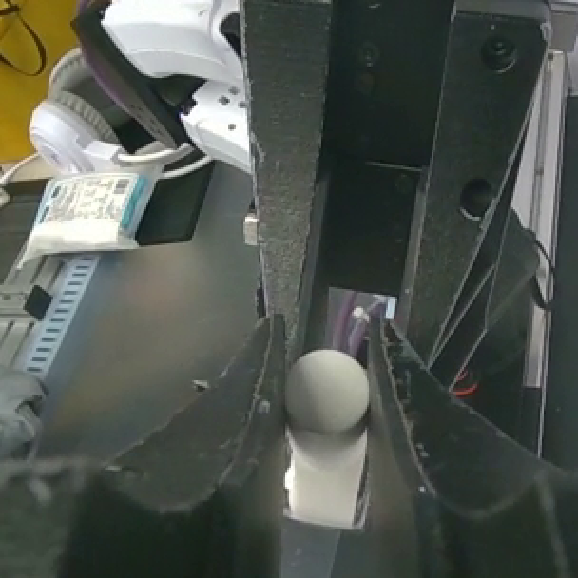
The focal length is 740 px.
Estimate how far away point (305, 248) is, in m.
0.177
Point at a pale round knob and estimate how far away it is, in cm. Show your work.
Position in the image: (327, 383)
Edges: (327, 350), (327, 434)
Span in the image = 434 - 350 = 84 px
True span ≈ 1.5 cm
Distance = focal length × true span / span in the image = 740 × 1.5 / 84 = 13.2 cm
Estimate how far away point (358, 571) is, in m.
0.491
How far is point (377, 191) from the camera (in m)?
0.204
